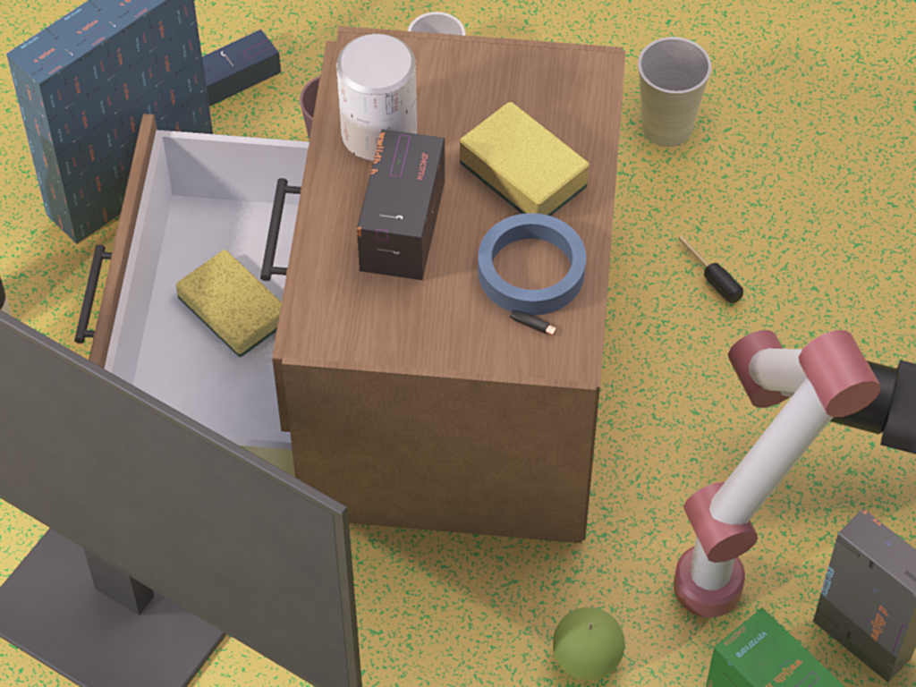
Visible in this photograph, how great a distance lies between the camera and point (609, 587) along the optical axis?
2.307 meters

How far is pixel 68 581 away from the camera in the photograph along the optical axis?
229.9 cm

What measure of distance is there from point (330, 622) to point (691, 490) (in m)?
0.538

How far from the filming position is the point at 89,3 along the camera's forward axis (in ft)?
7.768

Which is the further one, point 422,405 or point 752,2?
point 752,2

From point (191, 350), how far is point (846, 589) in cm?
74.0

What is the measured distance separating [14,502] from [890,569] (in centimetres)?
83.0

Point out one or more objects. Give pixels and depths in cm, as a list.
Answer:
- plug (532, 322): 212.1 cm

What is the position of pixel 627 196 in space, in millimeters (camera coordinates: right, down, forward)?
(190, -165, 2577)

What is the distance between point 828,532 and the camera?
2341mm

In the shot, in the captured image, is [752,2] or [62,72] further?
[752,2]

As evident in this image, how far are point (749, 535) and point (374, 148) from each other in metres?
0.514

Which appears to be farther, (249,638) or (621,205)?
(621,205)

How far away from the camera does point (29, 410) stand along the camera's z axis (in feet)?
6.566

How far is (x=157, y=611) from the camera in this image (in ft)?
7.483

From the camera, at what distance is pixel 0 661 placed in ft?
7.421

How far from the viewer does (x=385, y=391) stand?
2.128m

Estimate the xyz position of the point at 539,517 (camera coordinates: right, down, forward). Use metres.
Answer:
(0.082, 0.174, 2.298)
